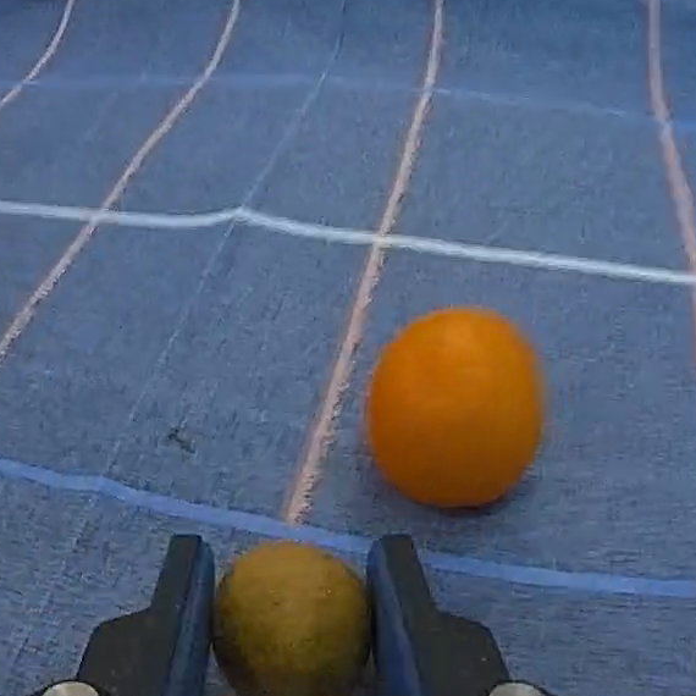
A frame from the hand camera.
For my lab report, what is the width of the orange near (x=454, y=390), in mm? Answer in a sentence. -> Side to side, the width of the orange near (x=454, y=390) is about 33 millimeters.
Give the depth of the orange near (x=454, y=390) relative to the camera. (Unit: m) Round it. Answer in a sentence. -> The range from the camera to the orange near (x=454, y=390) is 0.13 meters.
